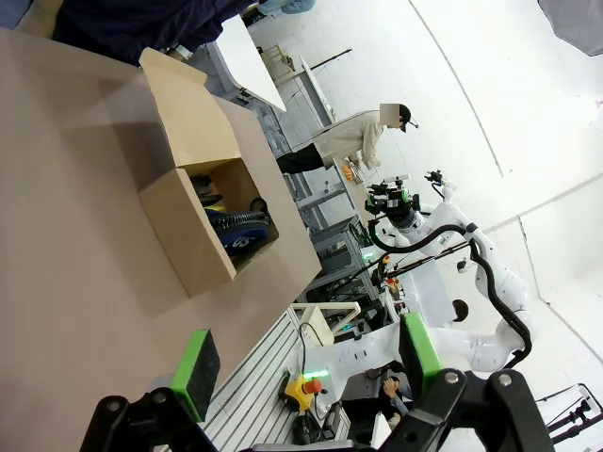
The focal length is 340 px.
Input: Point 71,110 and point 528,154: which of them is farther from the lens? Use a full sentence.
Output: Between point 71,110 and point 528,154, the one lying at greater depth is point 528,154.
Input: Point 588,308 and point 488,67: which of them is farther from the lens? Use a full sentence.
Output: Between point 588,308 and point 488,67, the one lying at greater depth is point 488,67.
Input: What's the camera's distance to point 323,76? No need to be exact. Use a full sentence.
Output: Looking through the camera, point 323,76 is about 421 cm away.
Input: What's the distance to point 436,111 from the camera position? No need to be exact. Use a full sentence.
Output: The range from the camera to point 436,111 is 387 cm.
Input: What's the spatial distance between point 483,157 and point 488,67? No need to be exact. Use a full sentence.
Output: The actual distance between point 483,157 and point 488,67 is close to 118 cm.
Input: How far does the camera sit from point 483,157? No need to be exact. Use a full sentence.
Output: Seen from the camera, point 483,157 lies at a depth of 380 cm.
